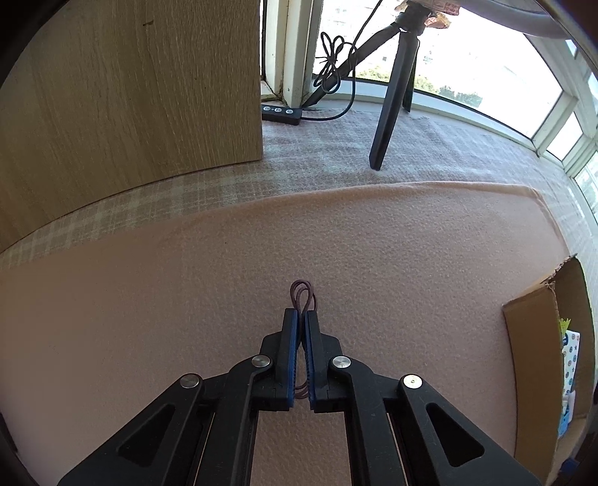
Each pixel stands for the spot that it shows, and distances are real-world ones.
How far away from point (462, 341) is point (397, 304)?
72 mm

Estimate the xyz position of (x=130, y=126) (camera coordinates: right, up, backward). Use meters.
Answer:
(-0.145, 0.110, -0.133)

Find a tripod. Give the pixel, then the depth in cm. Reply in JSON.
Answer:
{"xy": [392, 94], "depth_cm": 17.2}

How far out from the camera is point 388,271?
0.544 feet

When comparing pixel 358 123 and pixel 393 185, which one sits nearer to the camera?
pixel 393 185

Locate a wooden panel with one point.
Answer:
(131,86)

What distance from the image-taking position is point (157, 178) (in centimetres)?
18.5

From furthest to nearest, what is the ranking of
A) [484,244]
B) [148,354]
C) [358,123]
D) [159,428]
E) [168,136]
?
[358,123]
[484,244]
[168,136]
[148,354]
[159,428]

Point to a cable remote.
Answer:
[280,112]

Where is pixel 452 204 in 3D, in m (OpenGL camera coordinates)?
(0.166, 0.055, -0.207)

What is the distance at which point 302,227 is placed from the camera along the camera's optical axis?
176 mm

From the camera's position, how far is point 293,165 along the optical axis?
208mm

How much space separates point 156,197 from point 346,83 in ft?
1.016

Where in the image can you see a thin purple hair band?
(303,295)

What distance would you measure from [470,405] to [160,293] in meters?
0.261

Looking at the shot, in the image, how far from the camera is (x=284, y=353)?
0.079 m

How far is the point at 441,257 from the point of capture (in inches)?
6.92

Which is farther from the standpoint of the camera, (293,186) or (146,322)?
(293,186)

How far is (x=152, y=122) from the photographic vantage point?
0.459 feet

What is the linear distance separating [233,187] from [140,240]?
94 millimetres

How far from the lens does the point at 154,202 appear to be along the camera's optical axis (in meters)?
0.177
